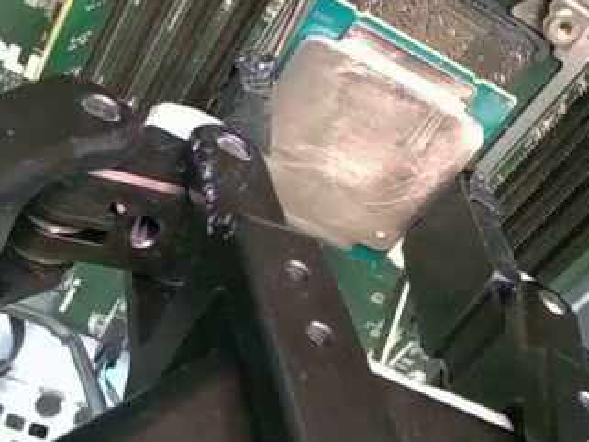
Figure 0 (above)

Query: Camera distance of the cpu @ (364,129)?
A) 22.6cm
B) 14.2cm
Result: B) 14.2cm
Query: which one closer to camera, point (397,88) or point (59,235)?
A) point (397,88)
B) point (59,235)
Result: B) point (59,235)
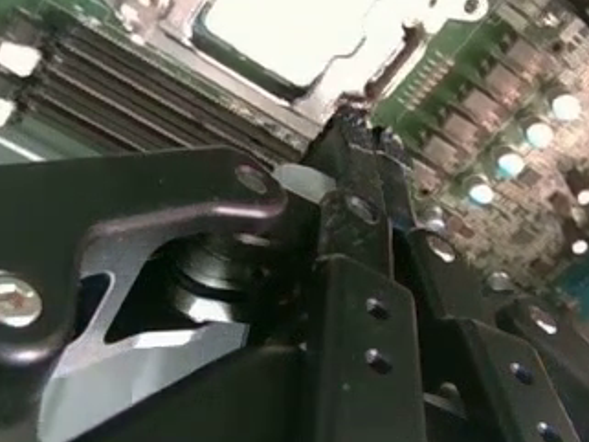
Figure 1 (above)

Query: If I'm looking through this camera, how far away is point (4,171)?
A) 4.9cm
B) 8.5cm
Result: B) 8.5cm
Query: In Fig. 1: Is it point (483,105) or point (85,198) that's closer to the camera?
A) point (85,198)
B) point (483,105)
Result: A) point (85,198)
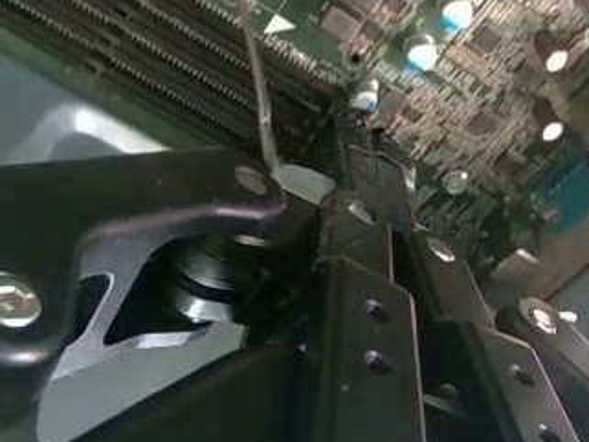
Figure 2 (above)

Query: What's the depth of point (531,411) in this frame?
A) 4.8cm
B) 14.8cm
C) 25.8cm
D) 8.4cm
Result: D) 8.4cm
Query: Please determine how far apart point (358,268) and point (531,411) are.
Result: 2.8cm.
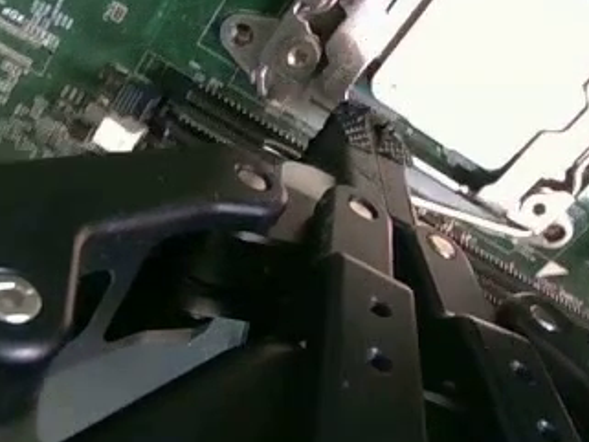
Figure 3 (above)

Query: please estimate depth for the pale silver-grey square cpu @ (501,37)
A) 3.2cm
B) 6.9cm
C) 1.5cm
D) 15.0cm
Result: D) 15.0cm
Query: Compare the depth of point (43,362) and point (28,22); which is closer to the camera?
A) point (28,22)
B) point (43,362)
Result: B) point (43,362)
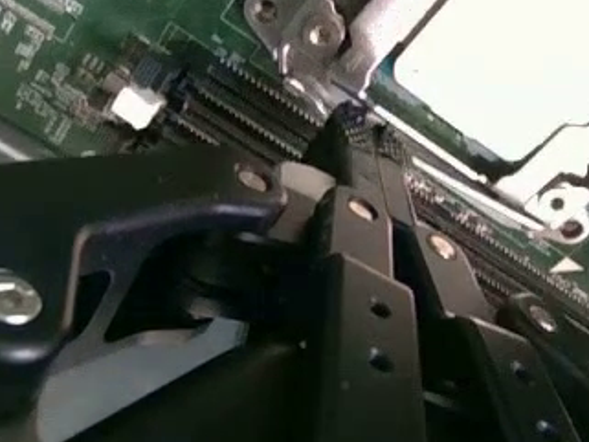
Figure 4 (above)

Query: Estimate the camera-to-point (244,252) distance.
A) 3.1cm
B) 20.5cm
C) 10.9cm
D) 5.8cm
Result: C) 10.9cm
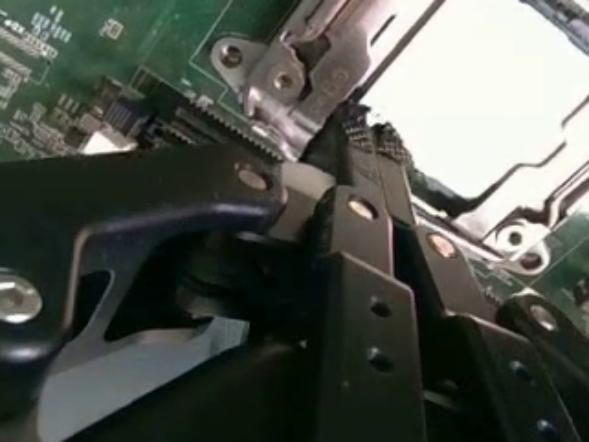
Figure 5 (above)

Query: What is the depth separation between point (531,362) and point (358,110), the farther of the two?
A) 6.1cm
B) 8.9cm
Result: A) 6.1cm
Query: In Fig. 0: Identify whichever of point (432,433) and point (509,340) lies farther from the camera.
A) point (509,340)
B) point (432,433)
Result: A) point (509,340)
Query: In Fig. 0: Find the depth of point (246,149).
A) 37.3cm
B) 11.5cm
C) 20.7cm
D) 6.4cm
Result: B) 11.5cm
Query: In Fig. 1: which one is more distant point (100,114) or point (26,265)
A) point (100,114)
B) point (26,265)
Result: A) point (100,114)
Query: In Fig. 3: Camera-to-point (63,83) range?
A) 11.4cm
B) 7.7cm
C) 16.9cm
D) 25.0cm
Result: C) 16.9cm
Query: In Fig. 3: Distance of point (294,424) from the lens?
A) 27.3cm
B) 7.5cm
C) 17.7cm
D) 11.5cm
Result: B) 7.5cm
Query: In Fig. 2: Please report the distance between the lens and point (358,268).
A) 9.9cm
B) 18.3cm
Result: A) 9.9cm
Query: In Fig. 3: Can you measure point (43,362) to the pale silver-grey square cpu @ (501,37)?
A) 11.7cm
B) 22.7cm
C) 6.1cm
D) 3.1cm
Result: A) 11.7cm
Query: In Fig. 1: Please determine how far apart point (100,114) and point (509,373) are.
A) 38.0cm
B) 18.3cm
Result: B) 18.3cm
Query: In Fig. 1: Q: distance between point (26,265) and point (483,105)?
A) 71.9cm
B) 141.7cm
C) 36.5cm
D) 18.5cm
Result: D) 18.5cm
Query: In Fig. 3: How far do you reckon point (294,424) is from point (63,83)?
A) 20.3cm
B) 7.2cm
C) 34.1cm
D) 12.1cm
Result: D) 12.1cm
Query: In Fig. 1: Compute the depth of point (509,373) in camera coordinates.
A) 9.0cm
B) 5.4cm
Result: A) 9.0cm
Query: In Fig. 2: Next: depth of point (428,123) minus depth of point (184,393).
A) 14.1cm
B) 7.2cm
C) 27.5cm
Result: A) 14.1cm
